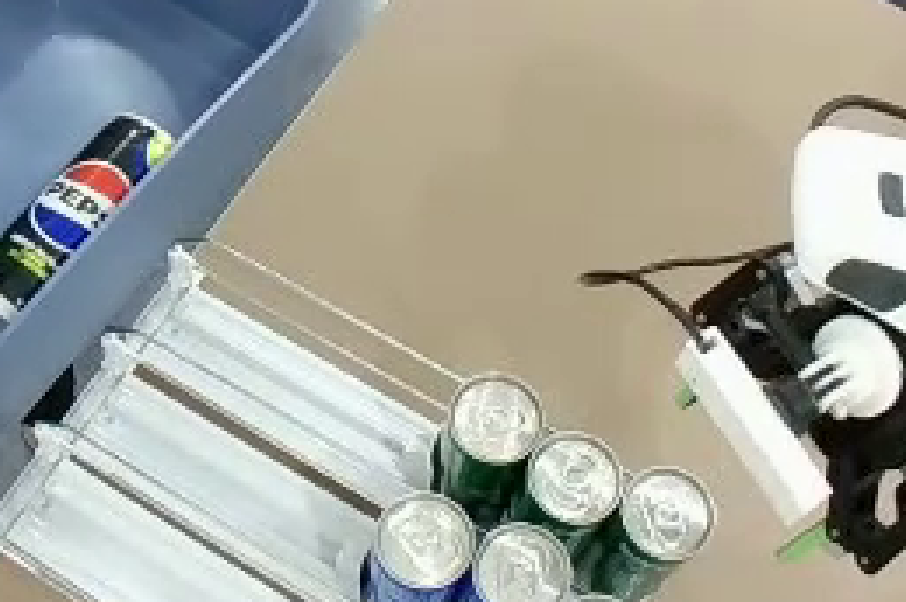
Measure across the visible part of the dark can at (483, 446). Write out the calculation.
True size ≈ 4.8 cm
Opposite edges: (441, 429), (525, 463)
Size in pixels = √((525 − 441)² + (463 − 429)²) = 91 px
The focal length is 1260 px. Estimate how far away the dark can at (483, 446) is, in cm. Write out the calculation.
Distance = focal length × true size ÷ size in pixels = 1260 × 4.8 ÷ 91 = 66.5 cm
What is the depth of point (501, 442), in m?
0.658
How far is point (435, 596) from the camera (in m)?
0.638
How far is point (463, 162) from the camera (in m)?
0.900
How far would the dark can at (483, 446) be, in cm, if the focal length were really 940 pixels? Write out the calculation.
Distance = focal length × true size ÷ size in pixels = 940 × 4.8 ÷ 91 = 49.6 cm
